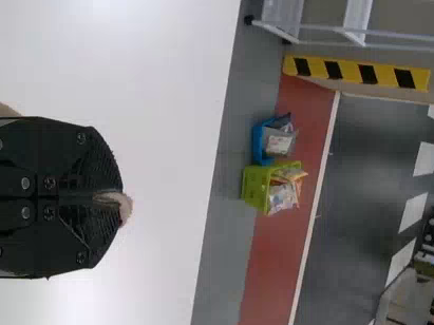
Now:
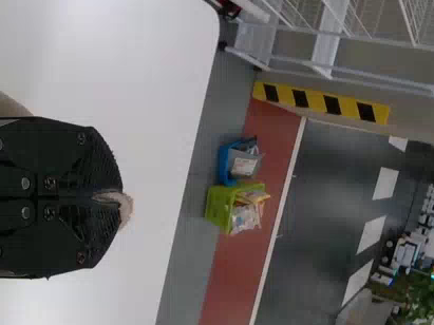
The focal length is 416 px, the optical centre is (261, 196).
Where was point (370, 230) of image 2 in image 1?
[411, 208]
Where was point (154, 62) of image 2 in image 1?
[172, 12]
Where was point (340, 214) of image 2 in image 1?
[380, 192]
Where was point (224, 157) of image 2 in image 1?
[258, 136]
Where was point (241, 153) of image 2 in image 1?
[275, 131]
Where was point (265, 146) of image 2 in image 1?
[299, 123]
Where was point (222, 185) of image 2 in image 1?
[257, 164]
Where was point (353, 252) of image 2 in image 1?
[394, 232]
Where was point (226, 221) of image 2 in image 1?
[263, 201]
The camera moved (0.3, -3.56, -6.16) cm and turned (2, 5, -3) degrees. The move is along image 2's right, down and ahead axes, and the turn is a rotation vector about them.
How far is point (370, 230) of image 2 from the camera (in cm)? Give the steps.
Same point in image 1: (411, 208)
Lens distortion: small
Without the rotation = (411, 208) rotated by (-2, -5, 3) degrees = (370, 229)
Disparity in y = 229 - 230 = -1 px, too small to triangulate
Depth by eye ≈ 724.7 cm
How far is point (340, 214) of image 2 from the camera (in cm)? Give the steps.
Same point in image 1: (380, 192)
Lens distortion: small
Without the rotation = (380, 192) rotated by (-2, -5, 3) degrees = (341, 212)
Disparity in y = 212 - 214 = -2 px, too small to triangulate
Depth by eye ≈ 509.2 cm
